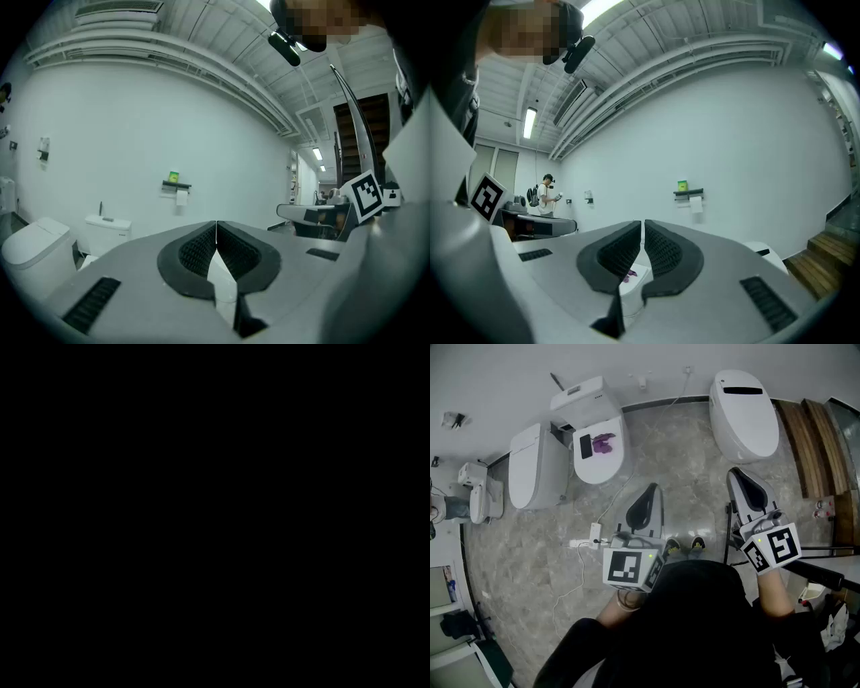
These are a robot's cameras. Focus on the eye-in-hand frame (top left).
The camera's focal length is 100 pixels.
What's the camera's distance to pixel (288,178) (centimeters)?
239.5cm.
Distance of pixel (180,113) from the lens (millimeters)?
1111mm.
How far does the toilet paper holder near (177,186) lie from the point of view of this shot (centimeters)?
99.3cm.
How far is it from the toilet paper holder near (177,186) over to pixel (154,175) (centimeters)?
26.4cm.
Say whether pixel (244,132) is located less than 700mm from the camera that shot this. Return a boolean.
False
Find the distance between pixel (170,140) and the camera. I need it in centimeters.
104.3cm.
